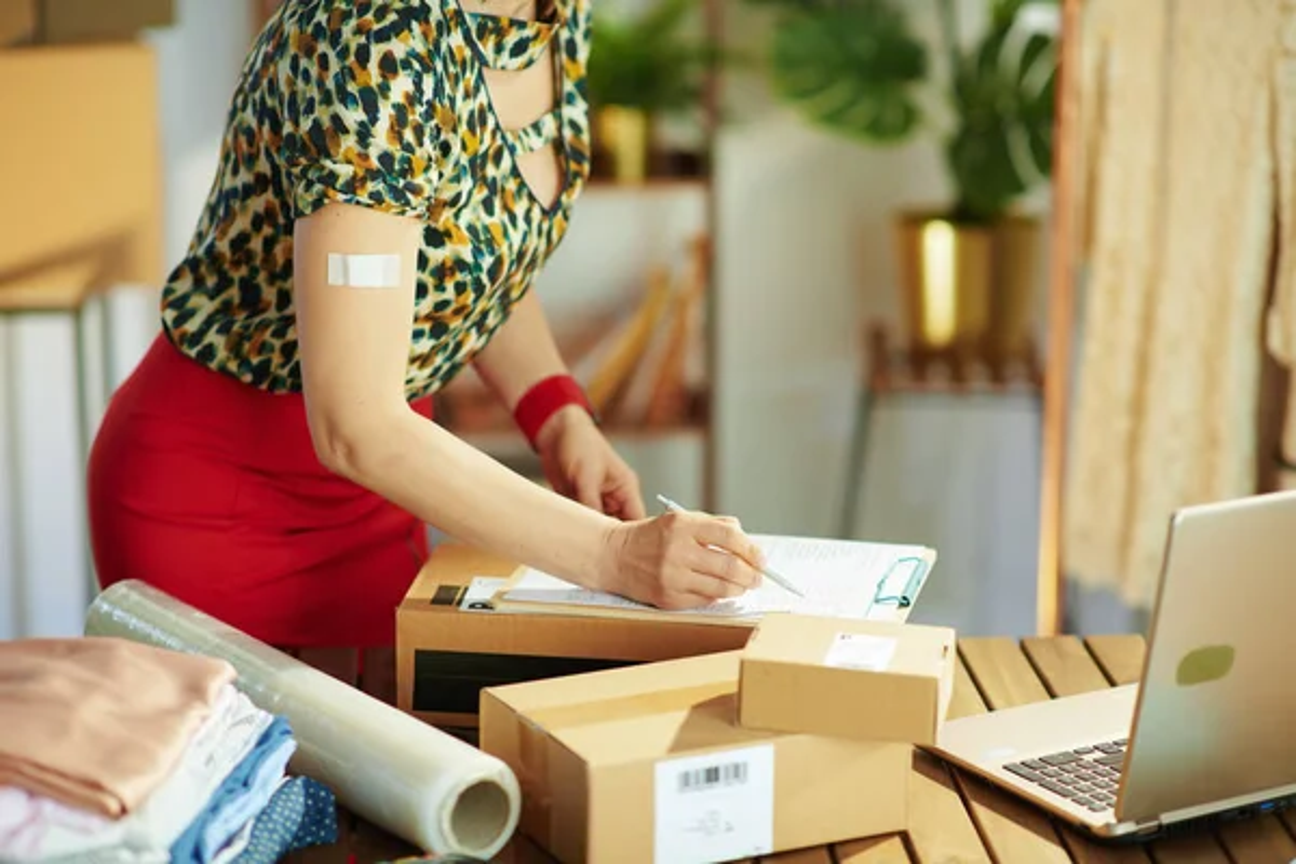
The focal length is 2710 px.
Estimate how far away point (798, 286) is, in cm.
411.5
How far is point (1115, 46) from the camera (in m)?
2.949
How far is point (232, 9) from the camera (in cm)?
385.1
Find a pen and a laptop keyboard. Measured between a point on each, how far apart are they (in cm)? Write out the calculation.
Pen: at (763, 571), depth ≈ 180.4 cm
Laptop keyboard: at (1078, 774), depth ≈ 173.2 cm
Difference in the image plane ≈ 23.5 cm
Depth difference = 180.4 - 173.2 = 7.2 cm
Total distance = √(difference in the image plane² + depth difference²) = √(23.5² + 7.2²) = 24.6 cm
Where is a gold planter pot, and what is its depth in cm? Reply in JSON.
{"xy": [968, 284], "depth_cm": 375.3}
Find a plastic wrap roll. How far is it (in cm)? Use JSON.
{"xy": [342, 733], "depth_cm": 164.8}
